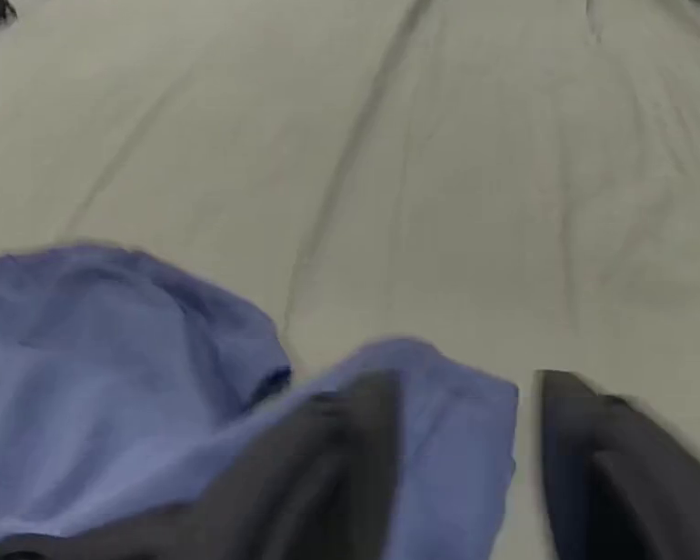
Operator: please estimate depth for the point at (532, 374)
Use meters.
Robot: 0.254
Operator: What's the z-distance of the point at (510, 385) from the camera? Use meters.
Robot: 0.248
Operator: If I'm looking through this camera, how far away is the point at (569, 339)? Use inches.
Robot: 10.3
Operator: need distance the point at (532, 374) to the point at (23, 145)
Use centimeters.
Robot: 51.6
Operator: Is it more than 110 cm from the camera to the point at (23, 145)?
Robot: Nope
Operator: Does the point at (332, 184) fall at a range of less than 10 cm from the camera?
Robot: Nope
